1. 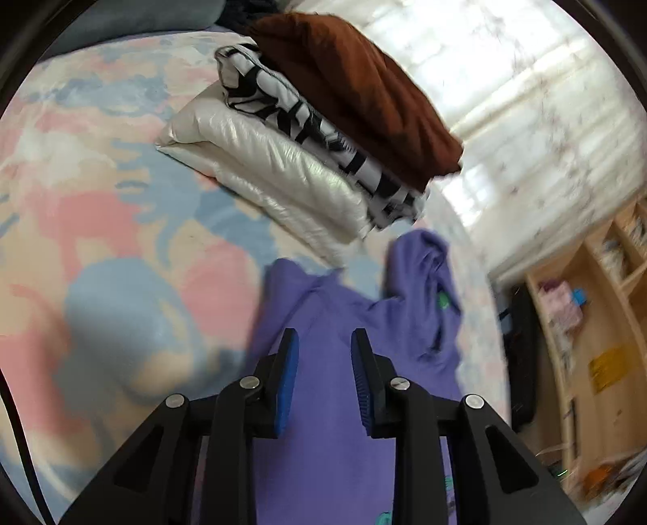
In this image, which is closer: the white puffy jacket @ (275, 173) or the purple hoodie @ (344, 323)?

The white puffy jacket

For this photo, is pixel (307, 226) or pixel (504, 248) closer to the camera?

Pixel (307, 226)

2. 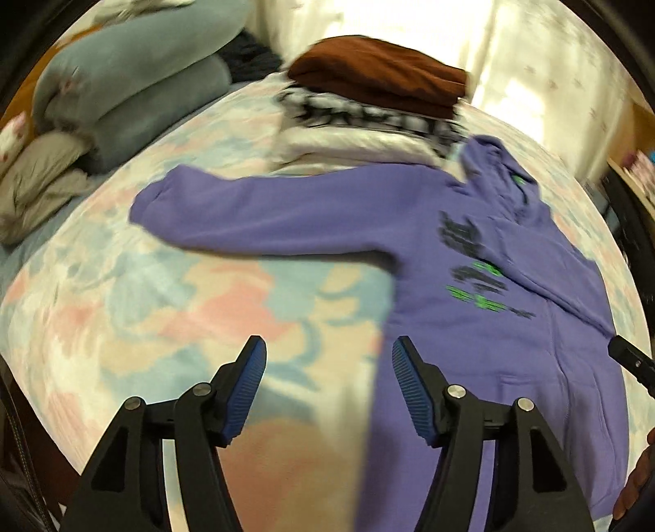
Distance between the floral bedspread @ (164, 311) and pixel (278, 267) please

Roughly 5 inches

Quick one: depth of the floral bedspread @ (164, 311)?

Roughly 8 inches

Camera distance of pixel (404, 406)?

Roughly 7 inches

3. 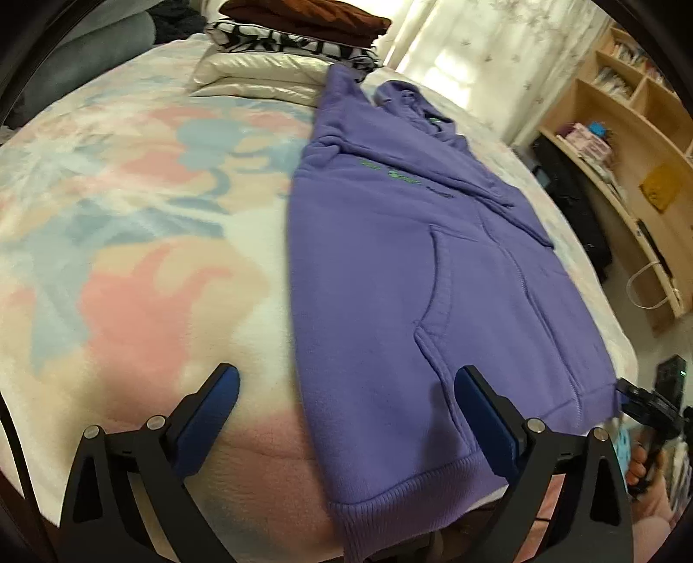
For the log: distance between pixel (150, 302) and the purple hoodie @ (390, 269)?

Roughly 5 inches

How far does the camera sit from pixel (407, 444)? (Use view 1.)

Roughly 2 inches

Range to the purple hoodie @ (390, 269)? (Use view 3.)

Roughly 7 inches

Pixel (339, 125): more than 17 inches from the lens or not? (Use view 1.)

No

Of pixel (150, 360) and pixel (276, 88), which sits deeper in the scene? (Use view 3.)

Pixel (276, 88)

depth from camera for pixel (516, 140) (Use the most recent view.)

Roughly 44 inches

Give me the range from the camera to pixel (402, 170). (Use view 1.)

Roughly 8 inches

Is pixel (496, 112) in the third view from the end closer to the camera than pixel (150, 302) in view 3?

No

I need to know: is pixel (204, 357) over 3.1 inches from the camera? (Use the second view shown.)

Yes

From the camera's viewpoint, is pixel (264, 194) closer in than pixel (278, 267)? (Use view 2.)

No

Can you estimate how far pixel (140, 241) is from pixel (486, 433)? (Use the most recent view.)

Roughly 7 inches

